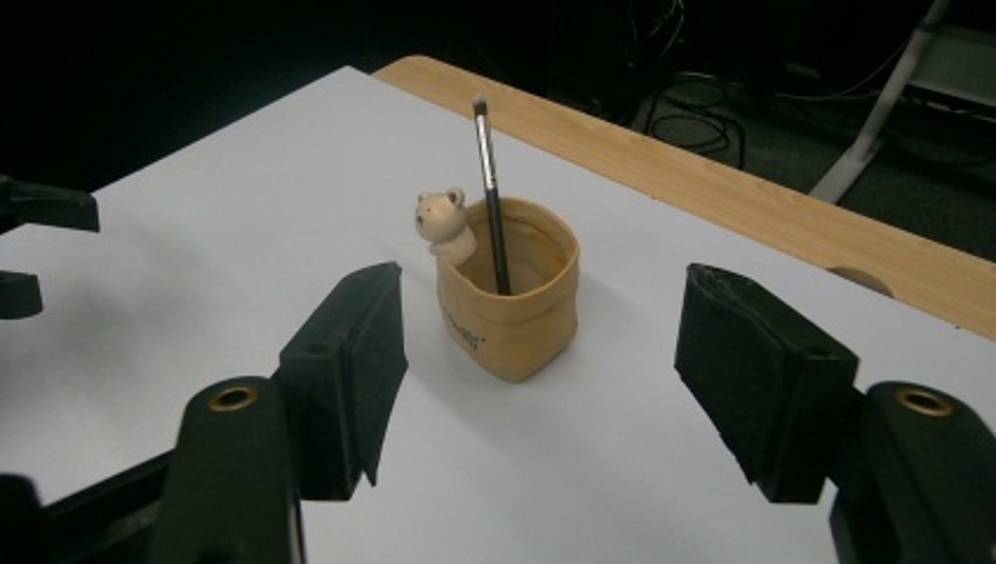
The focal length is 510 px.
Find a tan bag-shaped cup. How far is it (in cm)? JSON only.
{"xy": [513, 330], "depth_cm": 25.5}
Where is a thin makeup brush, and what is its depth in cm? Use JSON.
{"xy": [482, 123], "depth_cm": 27.1}
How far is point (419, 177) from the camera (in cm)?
43.9
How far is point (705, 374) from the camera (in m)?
0.093
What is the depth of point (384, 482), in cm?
26.3
